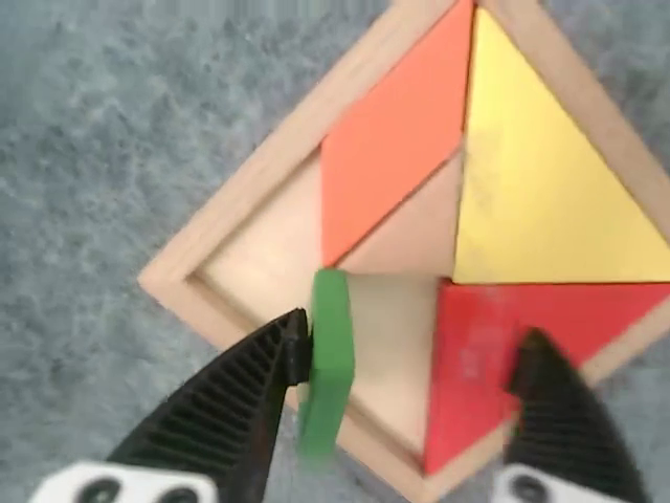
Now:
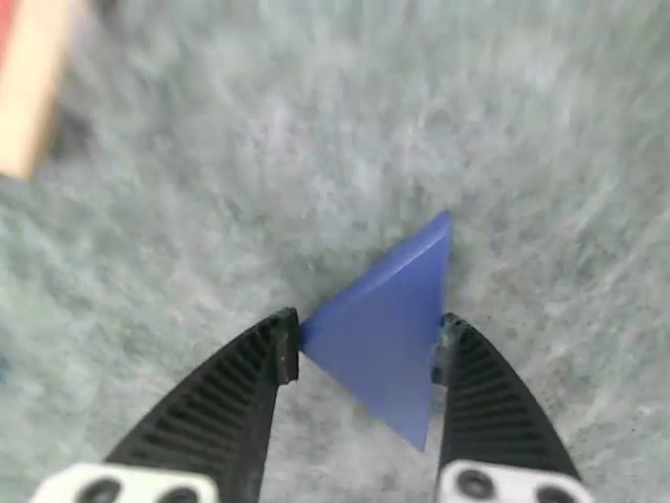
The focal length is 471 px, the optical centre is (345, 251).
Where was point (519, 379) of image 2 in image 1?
on the gripper
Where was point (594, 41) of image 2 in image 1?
out of view
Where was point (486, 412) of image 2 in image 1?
on the gripper
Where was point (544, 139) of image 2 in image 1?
out of view
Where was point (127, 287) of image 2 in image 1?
out of view
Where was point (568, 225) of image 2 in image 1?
out of view
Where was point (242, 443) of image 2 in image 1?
on the gripper
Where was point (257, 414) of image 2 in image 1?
on the gripper
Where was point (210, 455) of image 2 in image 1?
on the gripper
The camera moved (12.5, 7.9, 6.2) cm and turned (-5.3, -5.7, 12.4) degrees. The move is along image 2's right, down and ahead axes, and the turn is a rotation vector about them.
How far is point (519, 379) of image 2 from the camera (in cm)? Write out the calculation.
In image 1: it moves with the camera, so can't triangulate
Estimated depth ≈ 10.0 cm
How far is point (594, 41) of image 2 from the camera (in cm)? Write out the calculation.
In image 1: out of view, so can't triangulate
Estimated depth ≈ 9.9 cm
